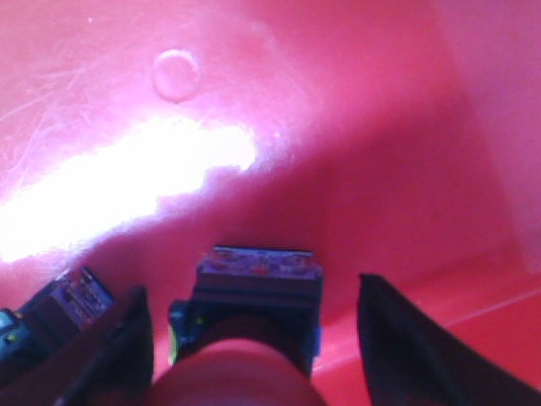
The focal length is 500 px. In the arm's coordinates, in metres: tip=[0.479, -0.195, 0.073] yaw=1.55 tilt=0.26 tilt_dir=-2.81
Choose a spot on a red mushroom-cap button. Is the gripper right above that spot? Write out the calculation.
Red mushroom-cap button: at (238, 382)
Spot straight below the gripper: (262, 320)
Error right in the image ≈ -0.001 m
Error up in the image ≈ 0.002 m
Image right, in the arm's axes = (cos(yaw), sin(yaw)) = (cos(1.55), sin(1.55)) = (0.021, 1.000)
Image up, in the arm's axes = (-sin(yaw), cos(yaw)) = (-1.000, 0.021)
Move = error right × image right + error up × image up = -0.001 × (0.021, 1.000) + 0.002 × (-1.000, 0.021) = (-0.002, -0.001) m
Goal = tip + move = (0.479, -0.195) + (-0.002, -0.001) = (0.477, -0.196) m
Distance to move = √((-0.002)² + (-0.001)²) = 0.002 m
Lined up (within 0.02 m)? 0.002 < 0.02, so yes
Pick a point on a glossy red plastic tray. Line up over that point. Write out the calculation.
Glossy red plastic tray: at (333, 85)
Spot straight below the gripper: (262, 320)
Error right in the image ≈ 0.020 m
Error up in the image ≈ 0.056 m
Image right, in the arm's axes = (cos(yaw), sin(yaw)) = (cos(1.55), sin(1.55)) = (0.021, 1.000)
Image up, in the arm's axes = (-sin(yaw), cos(yaw)) = (-1.000, 0.021)
Move = error right × image right + error up × image up = 0.020 × (0.021, 1.000) + 0.056 × (-1.000, 0.021) = (-0.056, 0.021) m
Goal = tip + move = (0.479, -0.195) + (-0.056, 0.021) = (0.423, -0.174) m
Distance to move = √((-0.056)² + 0.021²) = 0.060 m
Already lined up (within 0.02 m)? 0.060 ≥ 0.02, so no
